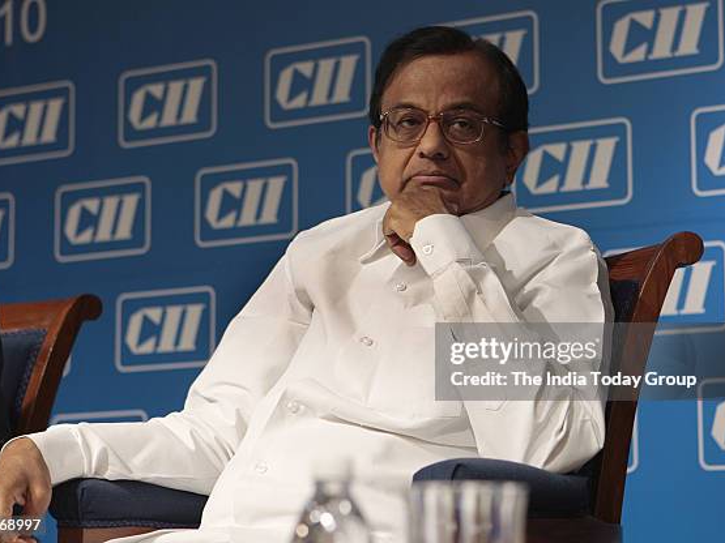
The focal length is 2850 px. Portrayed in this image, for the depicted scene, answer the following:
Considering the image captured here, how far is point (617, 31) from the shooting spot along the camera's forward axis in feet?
25.4

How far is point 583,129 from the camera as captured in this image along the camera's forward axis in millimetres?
7762

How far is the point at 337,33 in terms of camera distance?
338 inches

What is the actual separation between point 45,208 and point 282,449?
16.4 feet

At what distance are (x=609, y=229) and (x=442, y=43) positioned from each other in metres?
2.67

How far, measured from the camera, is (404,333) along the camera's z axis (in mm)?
4734

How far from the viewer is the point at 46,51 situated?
9.66 meters

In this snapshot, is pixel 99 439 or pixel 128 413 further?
pixel 128 413

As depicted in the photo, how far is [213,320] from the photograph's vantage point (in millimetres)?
8688

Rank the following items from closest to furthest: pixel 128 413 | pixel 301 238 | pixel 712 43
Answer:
pixel 301 238 → pixel 712 43 → pixel 128 413

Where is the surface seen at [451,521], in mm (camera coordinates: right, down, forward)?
(67, 190, 2160)

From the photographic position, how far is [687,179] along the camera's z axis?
7433mm

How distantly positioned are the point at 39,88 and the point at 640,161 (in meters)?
2.75

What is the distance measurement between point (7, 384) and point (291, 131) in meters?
2.79

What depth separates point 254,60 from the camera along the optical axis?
885 cm

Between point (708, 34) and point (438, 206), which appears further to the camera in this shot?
point (708, 34)

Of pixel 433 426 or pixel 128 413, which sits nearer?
pixel 433 426

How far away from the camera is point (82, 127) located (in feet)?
30.8

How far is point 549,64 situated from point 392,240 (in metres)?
3.15

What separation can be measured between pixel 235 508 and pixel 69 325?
1.61m

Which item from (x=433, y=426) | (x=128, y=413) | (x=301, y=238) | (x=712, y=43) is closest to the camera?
(x=433, y=426)

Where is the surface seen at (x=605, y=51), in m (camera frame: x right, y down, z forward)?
(0.66, -0.60, 7.77)

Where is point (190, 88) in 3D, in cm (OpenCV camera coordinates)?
(-55, -58, 903)
